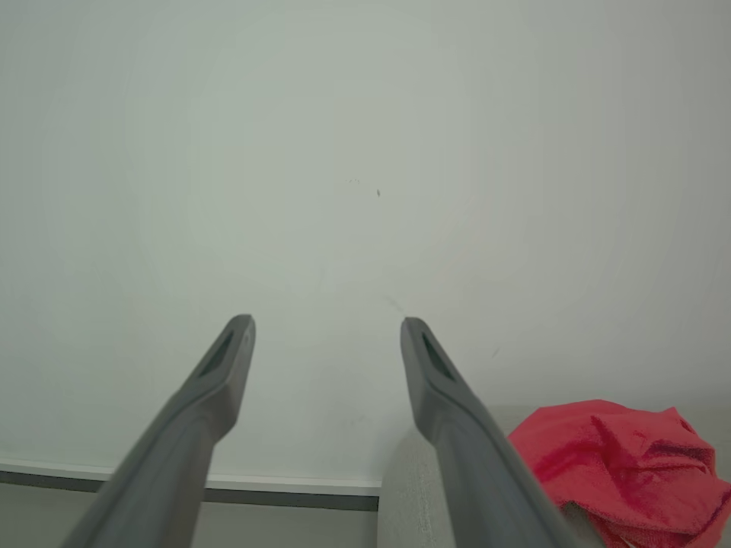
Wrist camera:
the spot at pixel (223, 275) depth value (cm) ... 55.9
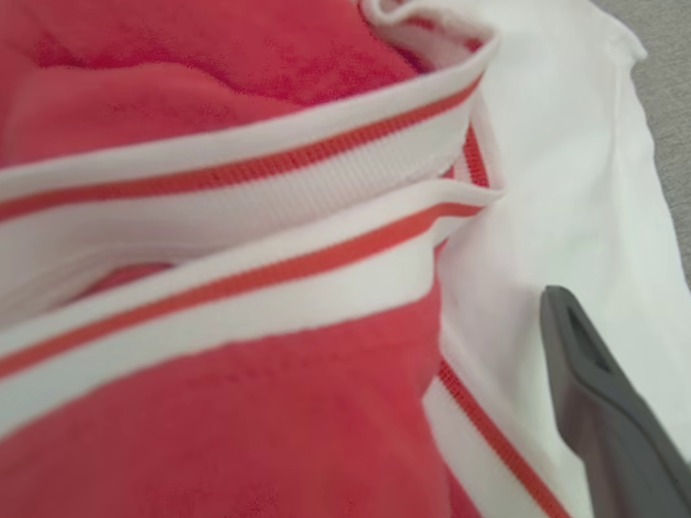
the spot at pixel (690, 265) depth value (cm) ... 11.7
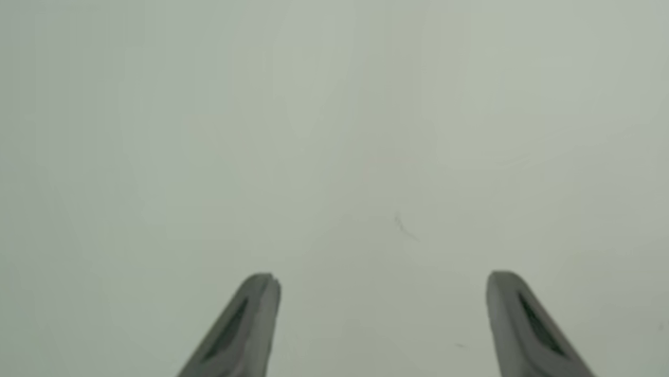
the spot at pixel (149, 74) depth value (cm) ... 54.0
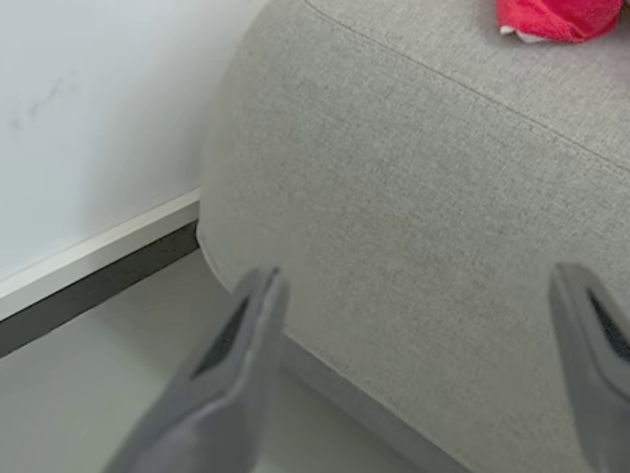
the spot at pixel (425, 376) depth value (cm) ... 39.6
